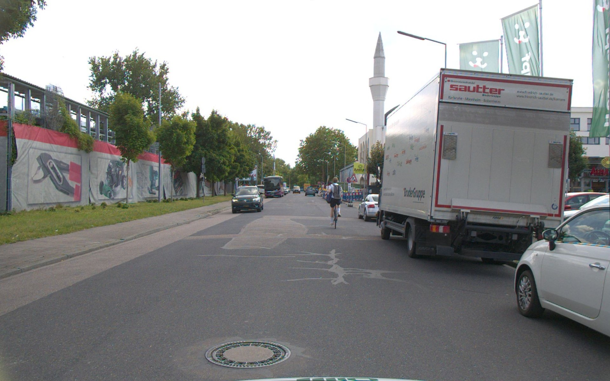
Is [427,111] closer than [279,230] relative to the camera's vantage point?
Yes

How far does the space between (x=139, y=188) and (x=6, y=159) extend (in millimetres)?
17884

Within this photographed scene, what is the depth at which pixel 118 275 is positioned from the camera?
8.97 m

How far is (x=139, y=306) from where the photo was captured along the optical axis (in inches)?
257

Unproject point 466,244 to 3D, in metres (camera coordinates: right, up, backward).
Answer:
(3.11, -1.09, -10.19)

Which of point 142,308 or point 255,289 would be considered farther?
point 255,289

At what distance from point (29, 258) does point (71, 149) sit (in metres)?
19.0

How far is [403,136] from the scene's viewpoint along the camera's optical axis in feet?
42.9

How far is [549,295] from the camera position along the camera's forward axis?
6.17 metres

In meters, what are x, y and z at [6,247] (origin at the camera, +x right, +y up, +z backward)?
(-7.82, -1.48, -13.20)

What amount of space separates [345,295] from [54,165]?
24.4m

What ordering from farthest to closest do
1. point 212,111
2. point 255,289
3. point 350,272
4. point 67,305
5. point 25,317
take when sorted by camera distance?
point 212,111 → point 350,272 → point 255,289 → point 67,305 → point 25,317

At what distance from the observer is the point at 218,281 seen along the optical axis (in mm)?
8250

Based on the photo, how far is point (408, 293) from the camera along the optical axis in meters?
7.52

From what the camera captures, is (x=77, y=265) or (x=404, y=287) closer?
(x=404, y=287)

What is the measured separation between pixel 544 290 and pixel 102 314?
211 inches

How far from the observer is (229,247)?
12.9m

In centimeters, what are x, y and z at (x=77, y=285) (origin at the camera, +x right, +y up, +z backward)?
(-372, -150, -821)

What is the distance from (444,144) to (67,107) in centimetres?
2699

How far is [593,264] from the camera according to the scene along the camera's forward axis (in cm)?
534

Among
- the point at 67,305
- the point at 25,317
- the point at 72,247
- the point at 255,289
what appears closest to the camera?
the point at 25,317

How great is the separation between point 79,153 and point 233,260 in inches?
909

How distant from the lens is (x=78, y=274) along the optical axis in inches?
367
